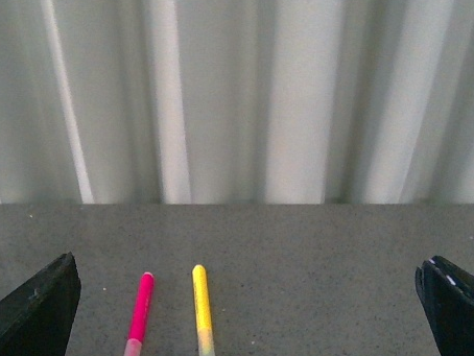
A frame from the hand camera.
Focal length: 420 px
Compute the displacement from the fingertips to the pink pen in the end-effector frame.
A. 8.2 cm left, then 28.3 cm down, then 21.1 cm forward
B. 8.2 cm left, then 28.3 cm up, then 21.1 cm forward
C. 8.2 cm right, then 28.3 cm up, then 21.1 cm forward
D. 8.2 cm right, then 28.3 cm down, then 21.1 cm forward

A

The yellow marker — how far ahead of the fingertips along the approach axis?
A. 15.1 cm
B. 25.2 cm

B

how to center the jaws on the yellow marker? left or right, up or down, how much
A. 1.6 cm left, then 28.1 cm up
B. 1.6 cm left, then 28.1 cm down

B

